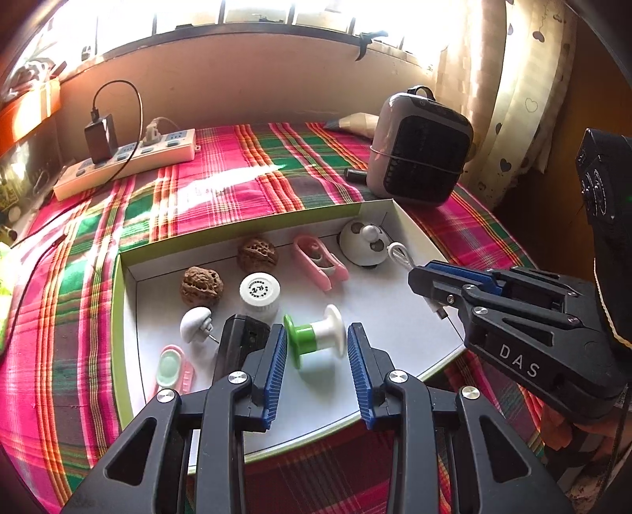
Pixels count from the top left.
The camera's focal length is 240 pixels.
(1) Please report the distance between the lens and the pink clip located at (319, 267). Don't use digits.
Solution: one hundred eighty-two millimetres
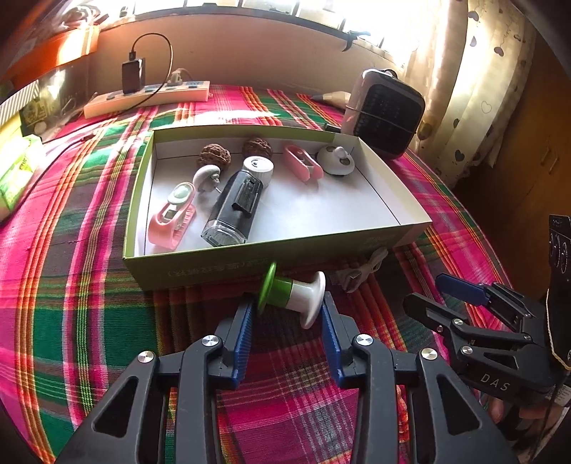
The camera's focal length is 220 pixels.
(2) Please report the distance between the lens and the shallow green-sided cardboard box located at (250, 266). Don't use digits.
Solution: one hundred twenty-five millimetres
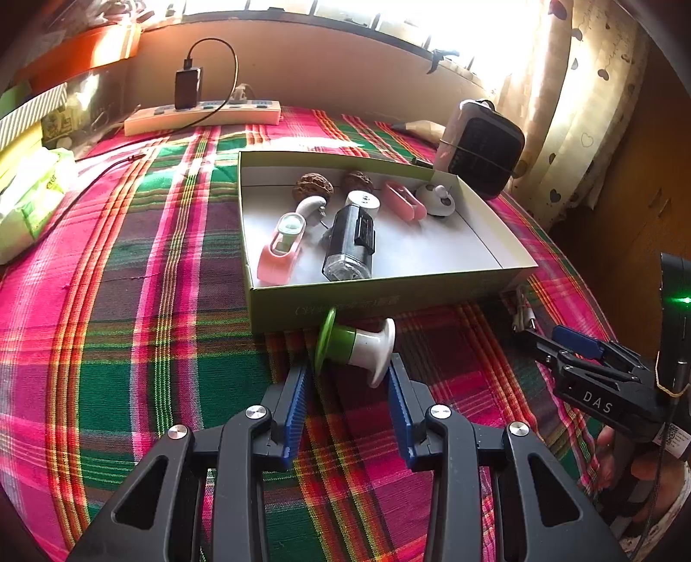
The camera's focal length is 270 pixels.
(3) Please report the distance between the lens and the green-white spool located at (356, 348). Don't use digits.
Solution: one hundred thirteen millimetres
